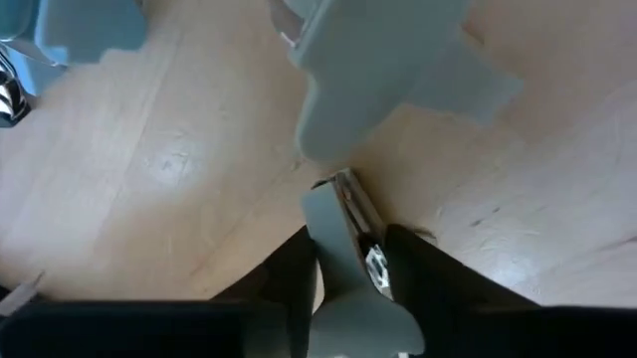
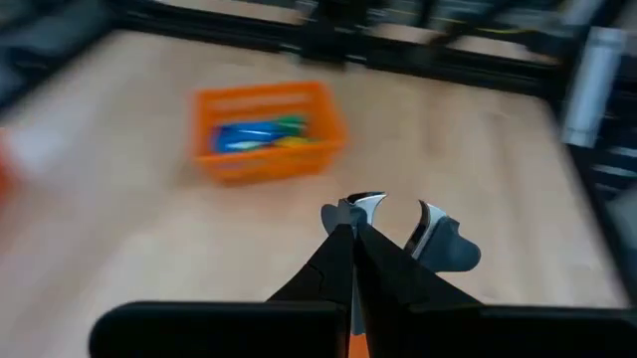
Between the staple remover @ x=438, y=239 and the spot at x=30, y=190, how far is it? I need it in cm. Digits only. 41.0
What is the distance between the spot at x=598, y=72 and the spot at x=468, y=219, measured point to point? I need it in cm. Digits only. 28.3
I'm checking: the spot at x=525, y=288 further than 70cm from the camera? No
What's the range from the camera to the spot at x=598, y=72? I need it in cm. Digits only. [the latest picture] 41.7
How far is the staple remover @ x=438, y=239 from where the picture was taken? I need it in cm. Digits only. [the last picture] 12.8
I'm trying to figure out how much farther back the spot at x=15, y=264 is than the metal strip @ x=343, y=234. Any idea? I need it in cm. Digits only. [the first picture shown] 9.2
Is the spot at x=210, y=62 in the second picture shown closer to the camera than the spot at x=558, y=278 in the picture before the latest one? No
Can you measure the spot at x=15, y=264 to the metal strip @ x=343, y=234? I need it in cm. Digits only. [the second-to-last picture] 20.5
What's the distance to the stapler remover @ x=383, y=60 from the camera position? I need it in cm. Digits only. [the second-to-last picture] 6.5
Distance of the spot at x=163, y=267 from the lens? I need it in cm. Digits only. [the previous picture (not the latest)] 15.9
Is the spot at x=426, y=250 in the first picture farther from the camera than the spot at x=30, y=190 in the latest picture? No
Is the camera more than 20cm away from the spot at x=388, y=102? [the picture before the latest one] No
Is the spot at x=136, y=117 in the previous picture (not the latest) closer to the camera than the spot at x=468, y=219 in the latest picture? Yes
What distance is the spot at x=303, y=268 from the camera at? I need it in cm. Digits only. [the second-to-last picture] 7.4
